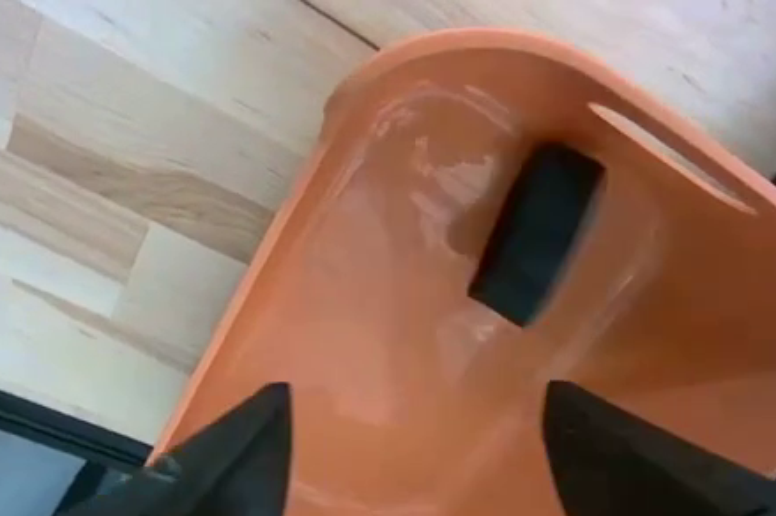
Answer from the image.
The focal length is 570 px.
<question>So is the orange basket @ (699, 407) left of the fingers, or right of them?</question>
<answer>Easy: right.</answer>
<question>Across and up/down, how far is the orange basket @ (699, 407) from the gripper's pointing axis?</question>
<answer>Go 3.5 in to the right and 1.3 in down.</answer>
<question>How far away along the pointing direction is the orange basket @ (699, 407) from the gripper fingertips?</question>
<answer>I'd say 2.3 in.</answer>
